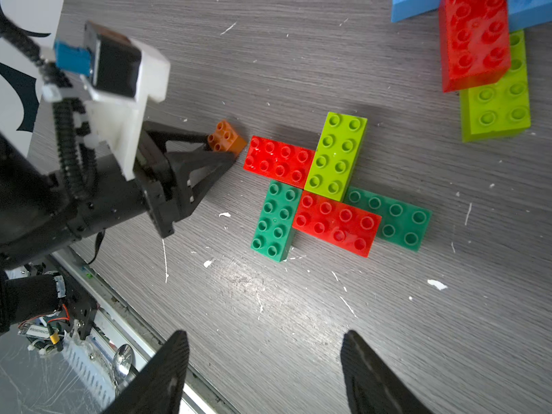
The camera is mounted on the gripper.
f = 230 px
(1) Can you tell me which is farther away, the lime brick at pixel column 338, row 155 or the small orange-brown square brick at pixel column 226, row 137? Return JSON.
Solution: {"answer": "small orange-brown square brick"}
